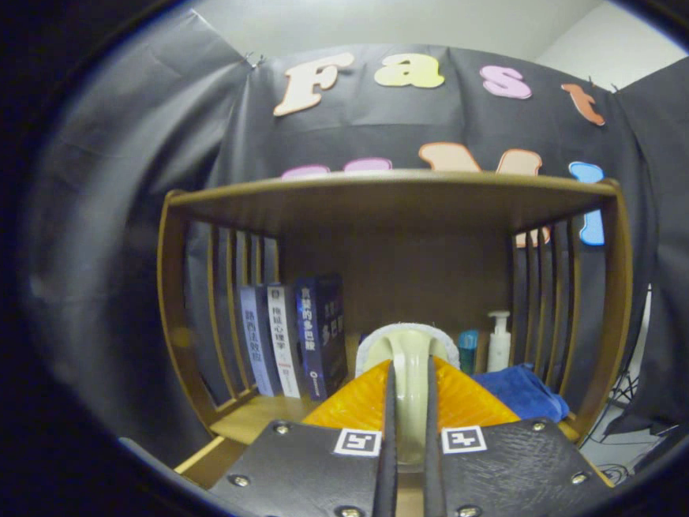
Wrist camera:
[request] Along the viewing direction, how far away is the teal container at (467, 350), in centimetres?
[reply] 40.4 centimetres
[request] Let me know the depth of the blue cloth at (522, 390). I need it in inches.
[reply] 10.8 inches
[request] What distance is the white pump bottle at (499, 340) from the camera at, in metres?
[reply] 0.399 metres
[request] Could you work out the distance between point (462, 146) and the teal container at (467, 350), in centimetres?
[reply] 56.8 centimetres
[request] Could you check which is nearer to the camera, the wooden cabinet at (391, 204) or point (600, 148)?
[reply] The wooden cabinet at (391, 204)
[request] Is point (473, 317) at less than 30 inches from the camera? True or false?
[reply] True
